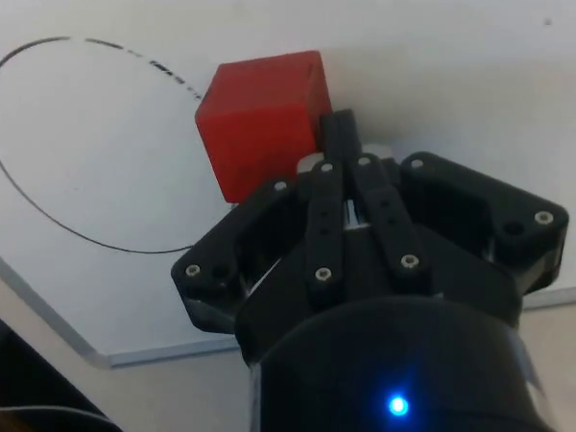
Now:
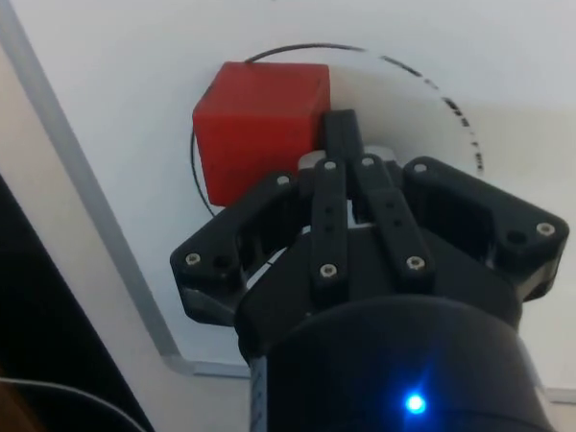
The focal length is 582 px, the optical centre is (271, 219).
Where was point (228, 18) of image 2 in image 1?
out of view
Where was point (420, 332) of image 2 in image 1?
on the gripper
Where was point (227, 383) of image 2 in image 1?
[150, 371]
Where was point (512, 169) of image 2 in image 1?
hidden
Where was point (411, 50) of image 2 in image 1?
[100, 30]
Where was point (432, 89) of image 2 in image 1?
[136, 59]
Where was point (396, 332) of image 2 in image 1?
on the gripper
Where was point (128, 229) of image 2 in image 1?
out of view
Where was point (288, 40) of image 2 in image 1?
[11, 48]
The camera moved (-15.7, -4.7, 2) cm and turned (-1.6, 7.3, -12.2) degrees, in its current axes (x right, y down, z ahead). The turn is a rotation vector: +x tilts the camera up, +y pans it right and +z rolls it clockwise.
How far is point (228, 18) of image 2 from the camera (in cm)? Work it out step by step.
Same point in image 1: out of view, so can't triangulate
Depth ≈ 26.3 cm
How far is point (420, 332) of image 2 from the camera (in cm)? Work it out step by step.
Same point in image 1: it moves with the camera, so can't triangulate
Depth ≈ 11.8 cm
